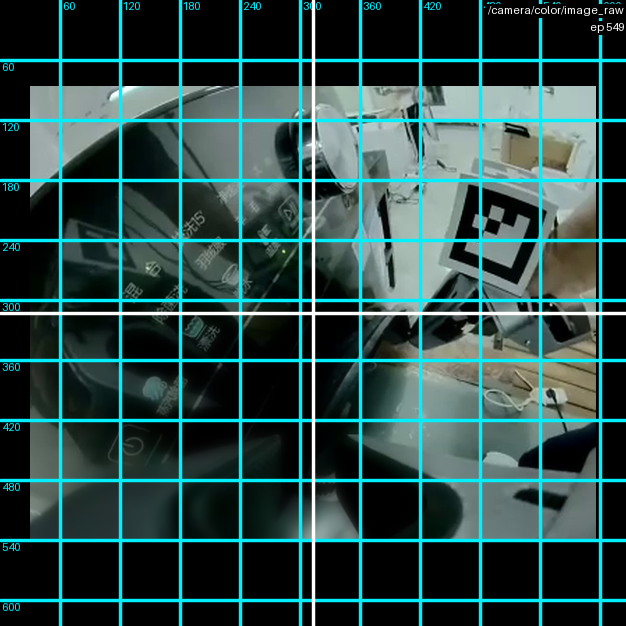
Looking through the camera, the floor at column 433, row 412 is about 64.4 cm away.
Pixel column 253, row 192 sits 9.5 cm from the camera.
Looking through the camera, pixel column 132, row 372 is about 5.8 cm away.
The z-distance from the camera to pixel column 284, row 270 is 11.9 cm.
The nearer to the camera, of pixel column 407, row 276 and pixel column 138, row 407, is pixel column 138, row 407.
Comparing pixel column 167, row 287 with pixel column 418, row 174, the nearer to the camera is pixel column 167, row 287.
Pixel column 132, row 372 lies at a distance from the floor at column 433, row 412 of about 83.7 cm.
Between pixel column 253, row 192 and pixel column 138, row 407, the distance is 10.6 cm.
